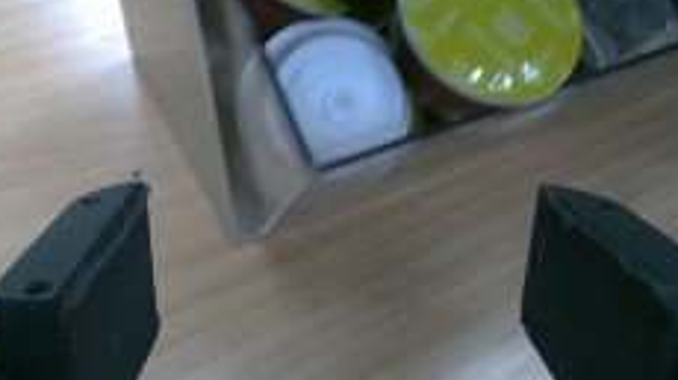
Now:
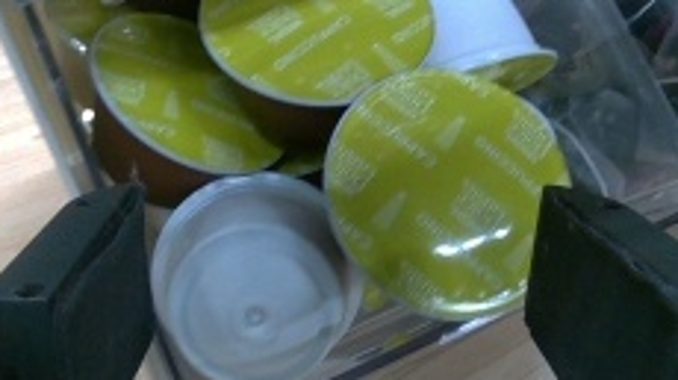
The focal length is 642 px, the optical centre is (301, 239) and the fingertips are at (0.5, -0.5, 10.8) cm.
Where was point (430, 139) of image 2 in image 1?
out of view
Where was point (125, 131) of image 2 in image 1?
out of view
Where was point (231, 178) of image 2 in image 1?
[313, 19]
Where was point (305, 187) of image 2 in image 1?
[369, 31]
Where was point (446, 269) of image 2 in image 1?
[489, 66]
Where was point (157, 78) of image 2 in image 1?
out of view
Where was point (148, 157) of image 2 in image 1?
out of view
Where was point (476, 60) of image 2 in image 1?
out of view
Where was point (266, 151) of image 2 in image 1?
[338, 4]
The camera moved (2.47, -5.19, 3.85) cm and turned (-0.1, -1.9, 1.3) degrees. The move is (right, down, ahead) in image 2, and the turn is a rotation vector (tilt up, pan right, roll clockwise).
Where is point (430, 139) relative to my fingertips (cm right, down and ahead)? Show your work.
In image 1: out of view, so can't triangulate
Depth by eye ≈ 13.0 cm
Right of the camera = (x - centre x) · depth / focal length = (430 - 301) · 13.0 / 642 = 2.6 cm
Down from the camera = (y - centre y) · depth / focal length = (139 - 239) · 13.0 / 642 = -2.0 cm
Offset = (right, down, depth) - fingertips = (2.6, -2.0, 13.0) - (0.5, -0.5, 10.8) = (2.1, -1.5, 2.2) cm
Between the fingers? no
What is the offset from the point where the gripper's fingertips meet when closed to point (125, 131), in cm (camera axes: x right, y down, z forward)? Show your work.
In image 1: out of view, so can't triangulate
Depth by eye ≈ 14.1 cm
Right of the camera = (x - centre x) · depth / focal length = (125 - 301) · 14.1 / 642 = -3.9 cm
Down from the camera = (y - centre y) · depth / focal length = (131 - 239) · 14.1 / 642 = -2.4 cm
Offset = (right, down, depth) - fingertips = (-3.9, -2.4, 14.1) - (0.5, -0.5, 10.8) = (-4.4, -1.9, 3.3) cm
Between the fingers? no
